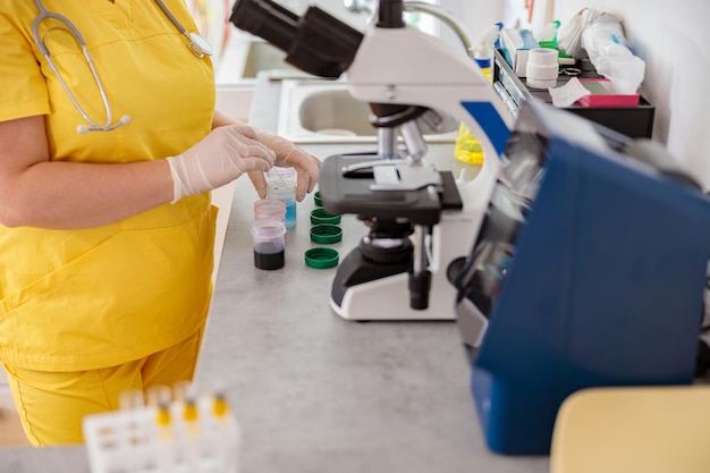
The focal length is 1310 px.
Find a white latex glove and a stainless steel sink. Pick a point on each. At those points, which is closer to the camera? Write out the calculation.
White latex glove: pixel (219, 160), depth ≈ 191.0 cm
Stainless steel sink: pixel (332, 113), depth ≈ 291.5 cm
Compare the depths: 191.0 < 291.5
Answer: white latex glove
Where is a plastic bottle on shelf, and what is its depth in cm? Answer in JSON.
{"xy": [483, 60], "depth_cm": 234.2}
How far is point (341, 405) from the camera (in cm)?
164.3
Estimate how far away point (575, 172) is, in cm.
148.1
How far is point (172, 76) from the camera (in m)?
1.955
